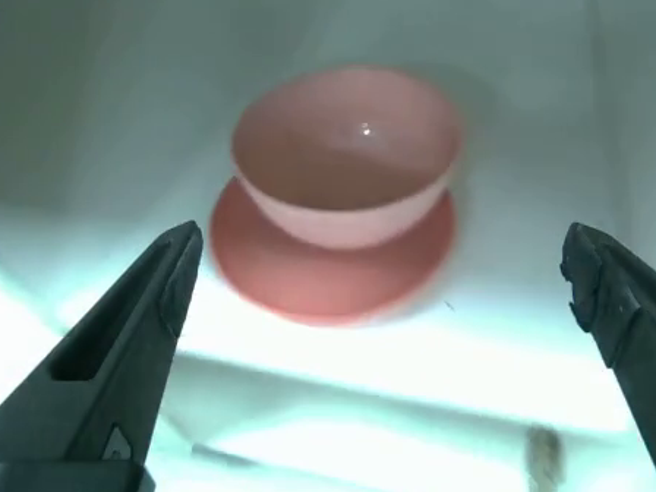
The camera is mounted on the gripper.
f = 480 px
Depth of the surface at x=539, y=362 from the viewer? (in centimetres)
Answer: About 28.4 cm.
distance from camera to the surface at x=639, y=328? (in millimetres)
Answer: About 89 mm.
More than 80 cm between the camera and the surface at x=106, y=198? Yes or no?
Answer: No.
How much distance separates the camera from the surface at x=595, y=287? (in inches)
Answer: About 4.1 in.
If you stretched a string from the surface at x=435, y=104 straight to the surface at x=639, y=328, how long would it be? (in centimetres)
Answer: About 25.6 cm.
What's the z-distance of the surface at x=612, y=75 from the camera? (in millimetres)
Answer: About 418 mm.
